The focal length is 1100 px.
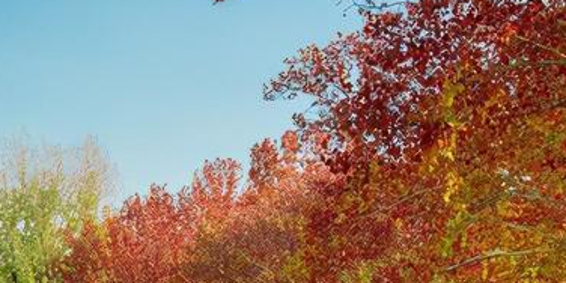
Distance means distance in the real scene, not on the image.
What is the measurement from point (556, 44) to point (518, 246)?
890 centimetres

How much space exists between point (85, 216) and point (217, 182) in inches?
310

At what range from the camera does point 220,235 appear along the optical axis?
3929cm

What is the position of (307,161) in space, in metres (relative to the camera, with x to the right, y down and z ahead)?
(0.81, 0.66, 35.83)

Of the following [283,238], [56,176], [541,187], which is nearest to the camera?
[541,187]

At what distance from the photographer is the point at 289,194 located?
38283 millimetres

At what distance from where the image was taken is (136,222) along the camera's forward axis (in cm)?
4443

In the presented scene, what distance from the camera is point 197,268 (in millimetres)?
38647

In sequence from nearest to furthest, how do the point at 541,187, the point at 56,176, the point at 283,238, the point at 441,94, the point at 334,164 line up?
the point at 441,94, the point at 334,164, the point at 541,187, the point at 283,238, the point at 56,176

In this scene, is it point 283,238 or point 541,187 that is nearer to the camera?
point 541,187

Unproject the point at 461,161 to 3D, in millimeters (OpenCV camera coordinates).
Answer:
(2177, 249, 13341)

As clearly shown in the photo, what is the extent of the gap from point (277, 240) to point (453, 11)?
25823 mm

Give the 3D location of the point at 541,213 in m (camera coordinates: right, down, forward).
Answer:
(4.58, 1.27, 19.31)

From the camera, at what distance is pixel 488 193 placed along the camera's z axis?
16525 millimetres

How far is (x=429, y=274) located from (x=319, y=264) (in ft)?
7.50

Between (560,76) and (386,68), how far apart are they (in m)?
2.14

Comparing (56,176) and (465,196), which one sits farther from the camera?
(56,176)

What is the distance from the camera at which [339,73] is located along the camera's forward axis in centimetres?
2034

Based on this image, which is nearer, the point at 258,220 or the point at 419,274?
the point at 419,274

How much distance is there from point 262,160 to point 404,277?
87.6 ft

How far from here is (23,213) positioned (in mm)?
51095

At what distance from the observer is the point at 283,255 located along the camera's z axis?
34.7 meters

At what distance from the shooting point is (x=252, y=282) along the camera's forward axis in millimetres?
37883
